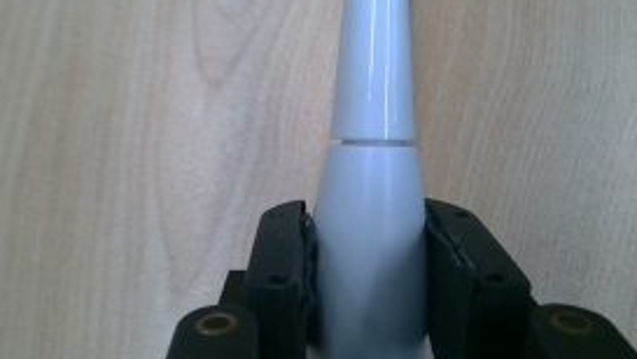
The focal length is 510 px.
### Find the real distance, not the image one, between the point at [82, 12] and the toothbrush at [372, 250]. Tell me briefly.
They're about 10.7 cm apart.

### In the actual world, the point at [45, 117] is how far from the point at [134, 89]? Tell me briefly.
Close to 2.5 cm.

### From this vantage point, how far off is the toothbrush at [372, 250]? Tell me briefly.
Roughly 9.0 cm from the viewpoint.

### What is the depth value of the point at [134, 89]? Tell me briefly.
Estimated at 13.8 cm.

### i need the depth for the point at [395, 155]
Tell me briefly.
Somewhere near 9.1 cm.

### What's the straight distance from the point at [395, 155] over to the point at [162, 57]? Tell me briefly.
8.0 cm or so.

